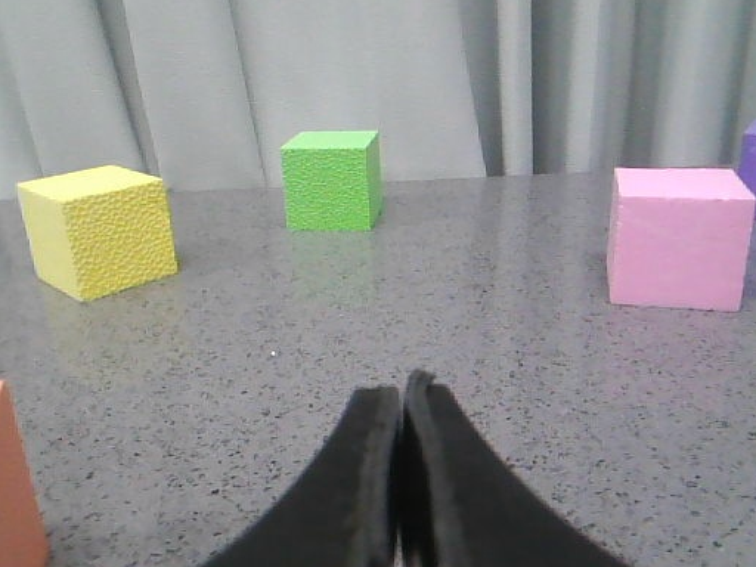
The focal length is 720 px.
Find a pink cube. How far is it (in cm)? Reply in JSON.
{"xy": [682, 220], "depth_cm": 35.6}
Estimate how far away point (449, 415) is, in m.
0.109
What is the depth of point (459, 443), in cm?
9.8
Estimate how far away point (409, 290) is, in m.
0.408
